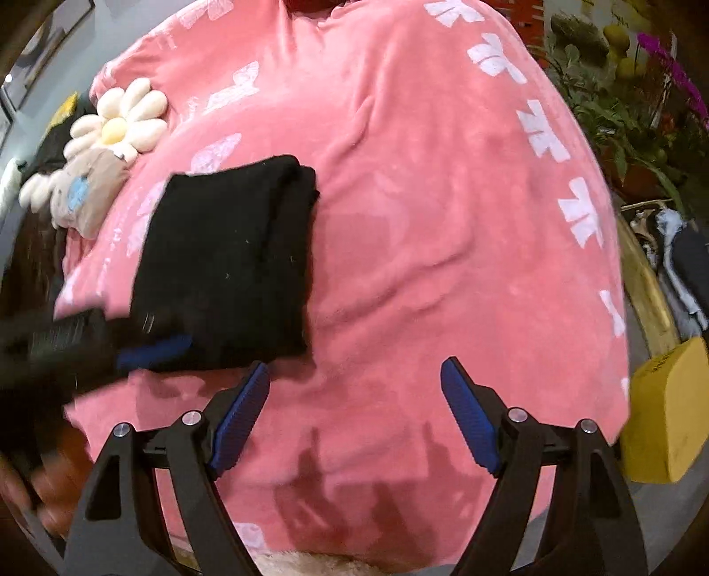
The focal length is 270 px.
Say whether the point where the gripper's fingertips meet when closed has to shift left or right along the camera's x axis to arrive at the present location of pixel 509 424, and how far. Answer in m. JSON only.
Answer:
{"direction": "right", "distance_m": 0.046}

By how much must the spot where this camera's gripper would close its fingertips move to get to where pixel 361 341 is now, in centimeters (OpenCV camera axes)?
(0.5, 0.6, 8.0)

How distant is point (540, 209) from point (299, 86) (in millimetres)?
597

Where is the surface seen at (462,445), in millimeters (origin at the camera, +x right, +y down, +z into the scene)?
(86, 124, 176)

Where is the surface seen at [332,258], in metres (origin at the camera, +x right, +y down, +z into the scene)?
(-0.020, -0.026, 0.249)

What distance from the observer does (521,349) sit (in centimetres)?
23.0

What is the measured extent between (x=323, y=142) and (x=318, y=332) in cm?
28.7

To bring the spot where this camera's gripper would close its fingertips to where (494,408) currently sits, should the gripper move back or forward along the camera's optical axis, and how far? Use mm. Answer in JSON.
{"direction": "back", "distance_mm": 55}

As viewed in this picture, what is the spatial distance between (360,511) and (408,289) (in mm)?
193

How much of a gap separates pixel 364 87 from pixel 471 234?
336 millimetres

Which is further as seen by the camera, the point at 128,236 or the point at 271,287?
the point at 128,236

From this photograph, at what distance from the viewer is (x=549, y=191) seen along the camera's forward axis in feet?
0.938

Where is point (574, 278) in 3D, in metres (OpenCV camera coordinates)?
(0.280, -0.012, 0.262)

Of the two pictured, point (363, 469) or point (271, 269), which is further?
point (271, 269)

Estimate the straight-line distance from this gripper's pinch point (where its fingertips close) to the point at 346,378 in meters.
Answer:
0.076

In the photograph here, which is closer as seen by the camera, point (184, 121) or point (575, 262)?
point (575, 262)

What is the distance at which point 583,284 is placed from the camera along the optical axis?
0.258m

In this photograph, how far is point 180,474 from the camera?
4.6cm

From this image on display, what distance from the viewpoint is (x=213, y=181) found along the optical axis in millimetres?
302

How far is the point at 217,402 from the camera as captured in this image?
0.079 m

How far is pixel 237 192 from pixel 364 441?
0.943 ft

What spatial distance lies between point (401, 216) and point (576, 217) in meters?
0.264

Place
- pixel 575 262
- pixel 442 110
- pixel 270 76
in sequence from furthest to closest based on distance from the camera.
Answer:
pixel 270 76 > pixel 442 110 > pixel 575 262

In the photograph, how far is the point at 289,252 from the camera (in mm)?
246

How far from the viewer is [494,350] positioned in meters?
0.224

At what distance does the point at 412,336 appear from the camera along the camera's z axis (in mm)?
215

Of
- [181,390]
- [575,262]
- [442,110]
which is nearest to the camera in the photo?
[181,390]
